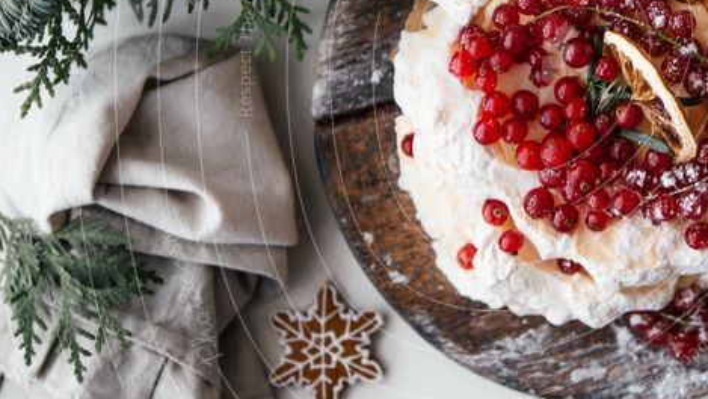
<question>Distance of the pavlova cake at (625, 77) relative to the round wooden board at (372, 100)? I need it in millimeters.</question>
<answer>about 125 mm</answer>
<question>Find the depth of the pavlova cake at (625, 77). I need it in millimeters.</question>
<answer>about 556 mm</answer>
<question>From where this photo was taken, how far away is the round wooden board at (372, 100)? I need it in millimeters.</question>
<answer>about 614 mm</answer>
